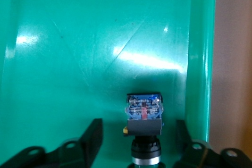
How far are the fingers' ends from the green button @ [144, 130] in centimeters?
1.1 cm
